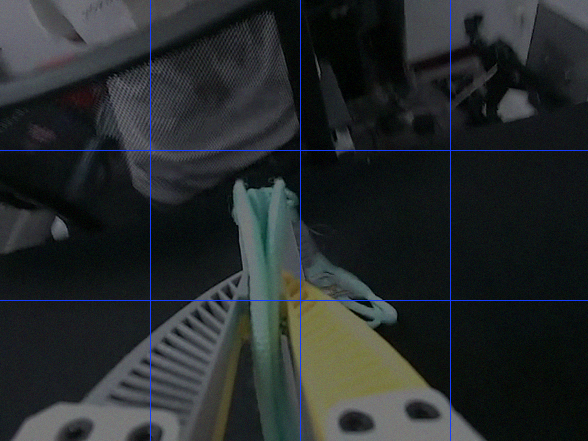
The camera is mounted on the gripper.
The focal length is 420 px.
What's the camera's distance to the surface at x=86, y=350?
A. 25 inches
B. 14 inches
B
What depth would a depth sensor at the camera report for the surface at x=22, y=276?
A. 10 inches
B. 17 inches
B
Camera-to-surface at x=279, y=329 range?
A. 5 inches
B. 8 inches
A
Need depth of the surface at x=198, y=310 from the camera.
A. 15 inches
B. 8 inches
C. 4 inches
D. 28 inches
C
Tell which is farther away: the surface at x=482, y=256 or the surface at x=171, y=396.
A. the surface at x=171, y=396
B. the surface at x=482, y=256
B
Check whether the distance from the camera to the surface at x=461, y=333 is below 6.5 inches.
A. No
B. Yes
A
